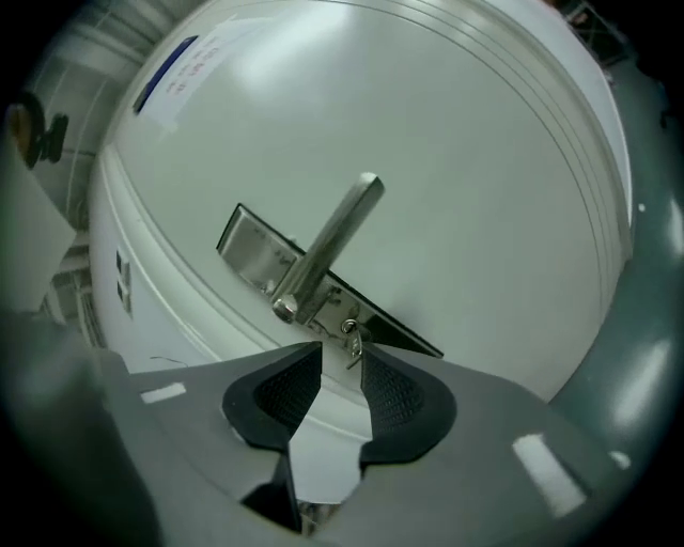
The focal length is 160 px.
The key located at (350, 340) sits 18.2cm from the camera.
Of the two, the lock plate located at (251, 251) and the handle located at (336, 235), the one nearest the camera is the handle.
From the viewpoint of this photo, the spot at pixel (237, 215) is 16.6cm away.
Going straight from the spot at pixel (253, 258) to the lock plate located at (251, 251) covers 0.8cm.
